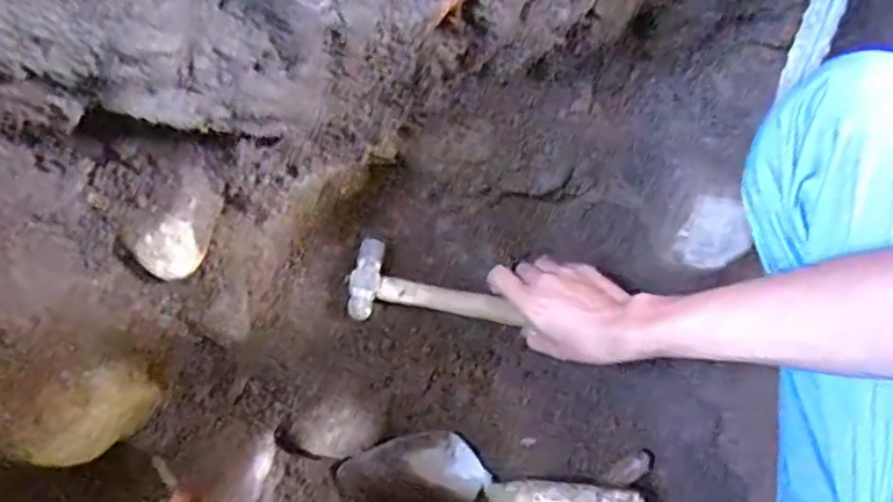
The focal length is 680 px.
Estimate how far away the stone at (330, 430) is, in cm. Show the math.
Edges: (287, 429), (384, 429)
Actual size ~ 8.9 cm
Size in the image = 384 - 287 = 97 px
Distance from the camera = focal length * actual size / size in the image = 680 * 8.9 / 97 = 62.4 cm
